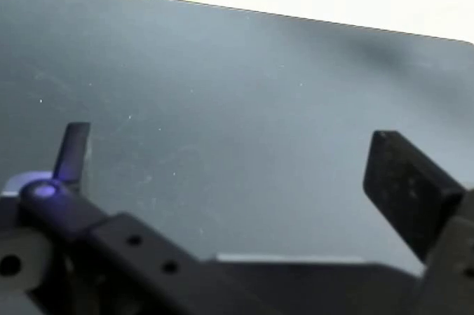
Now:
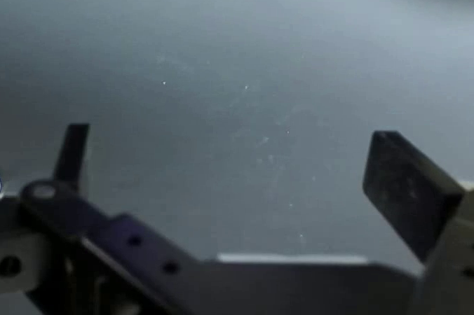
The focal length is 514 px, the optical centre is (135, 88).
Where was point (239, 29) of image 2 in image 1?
[125, 53]
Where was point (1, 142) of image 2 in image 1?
out of view
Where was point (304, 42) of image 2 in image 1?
[193, 76]
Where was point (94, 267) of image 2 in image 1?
on the gripper
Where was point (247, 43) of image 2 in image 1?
[133, 69]
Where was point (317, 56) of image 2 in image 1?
[207, 92]
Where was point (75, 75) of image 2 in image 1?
out of view
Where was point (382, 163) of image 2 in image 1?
on the gripper
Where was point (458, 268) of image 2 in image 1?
on the gripper
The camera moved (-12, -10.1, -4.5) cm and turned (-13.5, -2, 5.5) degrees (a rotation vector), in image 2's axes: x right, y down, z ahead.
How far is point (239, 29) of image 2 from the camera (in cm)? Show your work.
In image 1: (125, 53)
Lens distortion: small
With the camera's turn undone = (125, 53) rotated by (13.5, 2, -5.5) degrees = (133, -73)
Parallax in x = 133 - 239 = -106 px
Pixels from centre = 133 - 135 = -2 px
Depth = (focal length · move right - pixels from centre · move ahead) / parallax = (514 · (-12) - (-2) · (-4.5)) / (-106) = (-6168 - 9) / (-106) = -6177 / (-106) = 58.3 cm
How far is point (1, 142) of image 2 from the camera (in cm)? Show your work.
In image 1: out of view, so can't triangulate
Estimated depth ≈ 58.0 cm
